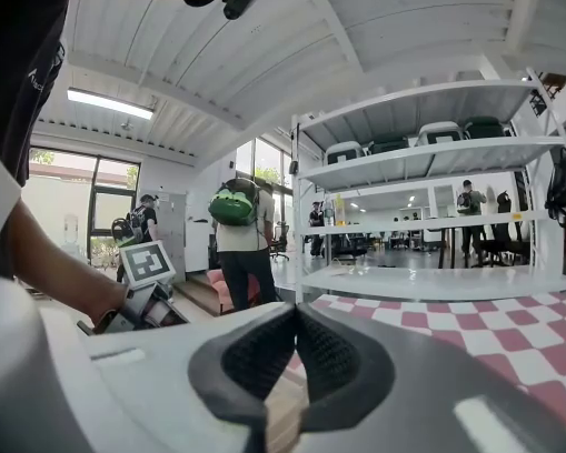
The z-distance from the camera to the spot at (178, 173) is 359.2 centimeters.
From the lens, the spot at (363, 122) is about 118.1 centimeters away.
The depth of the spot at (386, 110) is 98.0 centimeters.
